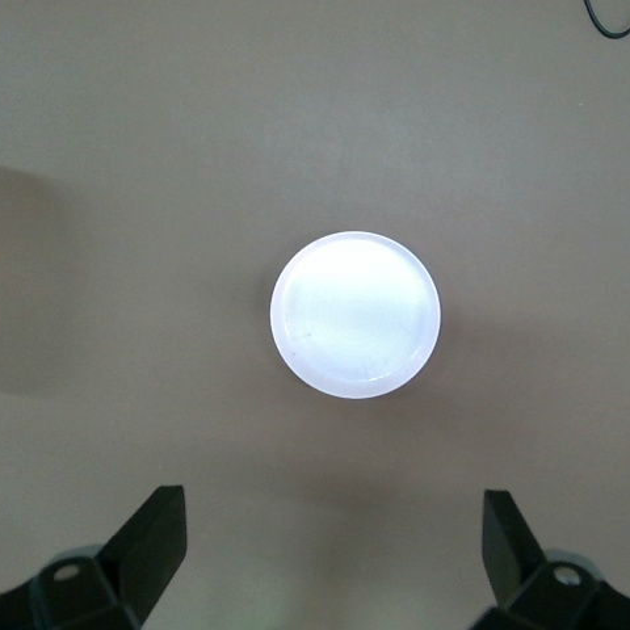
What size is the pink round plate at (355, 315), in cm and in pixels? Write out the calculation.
Actual span ≈ 18.6 cm
Edge pixels: (269, 315), (440, 315)
Span in pixels = 440 − 269 = 171 px
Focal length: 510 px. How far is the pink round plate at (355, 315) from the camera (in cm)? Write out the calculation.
Depth = focal length × actual span ÷ span in pixels = 510 × 18.6 ÷ 171 = 55.5 cm
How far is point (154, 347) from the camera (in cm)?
58.1
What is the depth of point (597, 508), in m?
0.60
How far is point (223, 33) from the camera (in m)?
0.52
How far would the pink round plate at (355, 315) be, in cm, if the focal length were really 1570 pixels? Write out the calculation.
Depth = focal length × actual span ÷ span in pixels = 1570 × 18.6 ÷ 171 = 170.8 cm
